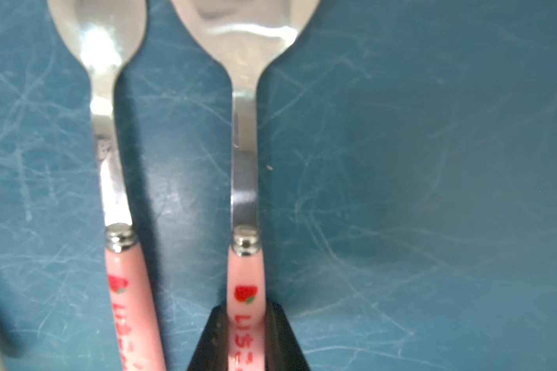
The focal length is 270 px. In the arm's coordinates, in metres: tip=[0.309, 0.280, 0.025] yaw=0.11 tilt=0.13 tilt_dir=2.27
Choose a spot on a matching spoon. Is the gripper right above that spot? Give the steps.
Matching spoon: at (243, 260)
Spot straight below the gripper: (245, 320)
Error right in the picture ≈ -0.001 m
Error up in the picture ≈ 0.029 m
Picture right, in the arm's axes = (cos(yaw), sin(yaw)) = (cos(0.11), sin(0.11)) = (0.994, 0.110)
Picture up, in the arm's axes = (-sin(yaw), cos(yaw)) = (-0.110, 0.994)
Move = error right × picture right + error up × picture up = -0.001 × (0.994, 0.110) + 0.029 × (-0.110, 0.994) = (-0.004, 0.029) m
Target = tip + move = (0.309, 0.280) + (-0.004, 0.029) = (0.305, 0.309) m
Distance to move = √((-0.004)² + 0.029²) = 0.029 m
Lined up (within 0.02 m)? 0.029 ≥ 0.02, so no
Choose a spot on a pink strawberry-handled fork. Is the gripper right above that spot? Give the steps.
Pink strawberry-handled fork: at (115, 183)
Spot straight below the gripper: (245, 320)
Error right in the picture ≈ -0.039 m
Error up in the picture ≈ 0.050 m
Picture right, in the arm's axes = (cos(yaw), sin(yaw)) = (cos(0.11), sin(0.11)) = (0.994, 0.110)
Picture up, in the arm's axes = (-sin(yaw), cos(yaw)) = (-0.110, 0.994)
Move = error right × picture right + error up × picture up = -0.039 × (0.994, 0.110) + 0.050 × (-0.110, 0.994) = (-0.044, 0.045) m
Target = tip + move = (0.309, 0.280) + (-0.044, 0.045) = (0.265, 0.325) m
Distance to move = √((-0.044)² + 0.045²) = 0.063 m
Lined up (within 0.02 m)? 0.063 ≥ 0.02, so no
